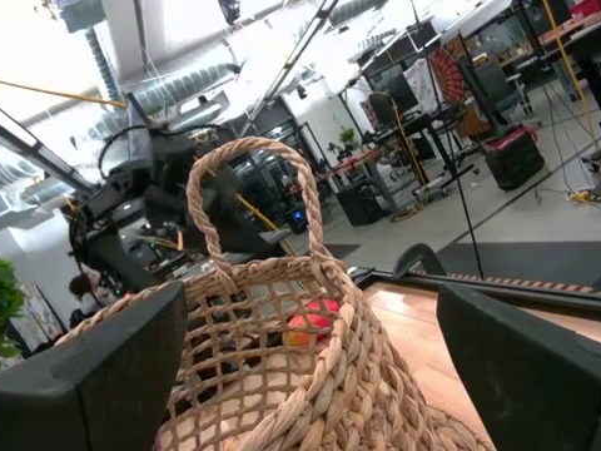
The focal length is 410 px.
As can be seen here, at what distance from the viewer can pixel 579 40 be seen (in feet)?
8.53

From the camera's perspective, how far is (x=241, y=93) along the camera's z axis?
5331 millimetres

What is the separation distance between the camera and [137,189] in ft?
1.98

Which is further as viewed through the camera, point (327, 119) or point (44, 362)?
point (327, 119)

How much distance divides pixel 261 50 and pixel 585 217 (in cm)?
411.6

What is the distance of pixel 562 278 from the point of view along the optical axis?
6.847 feet

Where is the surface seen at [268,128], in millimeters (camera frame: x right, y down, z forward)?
(-440, -1316, 5485)

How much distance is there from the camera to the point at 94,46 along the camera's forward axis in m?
3.52

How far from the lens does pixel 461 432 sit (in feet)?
1.20

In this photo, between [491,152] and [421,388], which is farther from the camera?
[491,152]

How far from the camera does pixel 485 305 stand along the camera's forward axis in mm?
91

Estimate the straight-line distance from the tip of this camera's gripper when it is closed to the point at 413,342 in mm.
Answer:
504

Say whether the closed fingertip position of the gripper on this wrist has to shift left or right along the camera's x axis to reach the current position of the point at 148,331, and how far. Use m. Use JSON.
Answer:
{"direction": "left", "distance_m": 0.035}

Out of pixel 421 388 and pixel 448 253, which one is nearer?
pixel 421 388

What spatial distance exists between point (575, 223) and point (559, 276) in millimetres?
642

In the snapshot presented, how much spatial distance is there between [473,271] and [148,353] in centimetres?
284.7

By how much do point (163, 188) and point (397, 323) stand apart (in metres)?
0.42

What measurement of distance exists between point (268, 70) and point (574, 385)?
5.62 metres

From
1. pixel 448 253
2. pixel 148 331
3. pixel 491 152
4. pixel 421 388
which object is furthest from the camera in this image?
pixel 491 152

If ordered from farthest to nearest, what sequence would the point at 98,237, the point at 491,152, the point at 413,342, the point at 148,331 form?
the point at 491,152, the point at 98,237, the point at 413,342, the point at 148,331

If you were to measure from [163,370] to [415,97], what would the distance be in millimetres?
5121

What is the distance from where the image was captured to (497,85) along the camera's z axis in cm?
472.6

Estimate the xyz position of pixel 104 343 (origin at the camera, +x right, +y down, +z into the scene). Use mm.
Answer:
(-34, 21, 68)

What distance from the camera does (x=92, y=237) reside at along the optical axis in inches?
29.50

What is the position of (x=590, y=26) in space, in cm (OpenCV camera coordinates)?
(178.5, -122.4, 257.4)

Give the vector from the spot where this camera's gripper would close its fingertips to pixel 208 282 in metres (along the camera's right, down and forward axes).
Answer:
(-0.084, 0.030, 0.233)

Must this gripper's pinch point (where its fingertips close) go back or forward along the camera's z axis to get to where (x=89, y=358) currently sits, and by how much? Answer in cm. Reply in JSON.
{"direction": "back", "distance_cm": 4.7}
